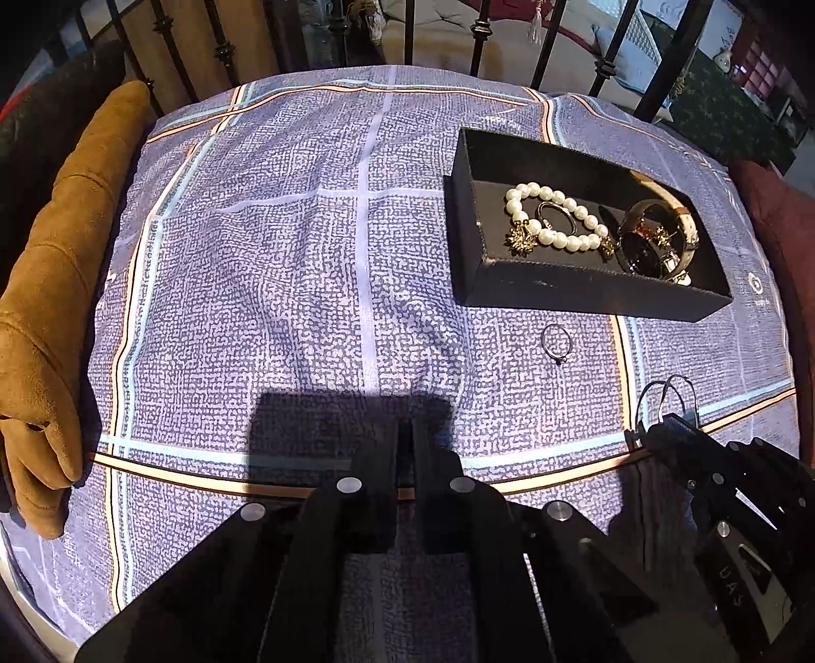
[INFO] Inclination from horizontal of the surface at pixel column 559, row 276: 88 degrees
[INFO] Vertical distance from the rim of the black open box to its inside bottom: 39 millimetres
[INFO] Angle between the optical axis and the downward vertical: 20 degrees
